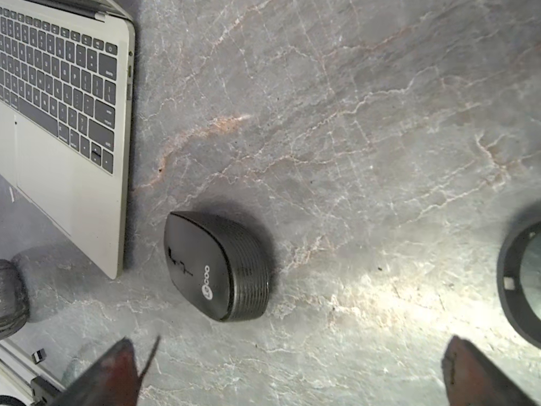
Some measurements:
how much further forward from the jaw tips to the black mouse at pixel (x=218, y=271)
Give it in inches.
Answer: It's 4in.
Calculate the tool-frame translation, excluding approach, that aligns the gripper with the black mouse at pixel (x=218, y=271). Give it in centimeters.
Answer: Aligning the claw with the black mouse at pixel (x=218, y=271) in the end effector's frame takes 4cm left and 6cm down.
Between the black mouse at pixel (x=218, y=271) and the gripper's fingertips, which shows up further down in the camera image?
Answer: In the camera image, the gripper's fingertips appear further down.
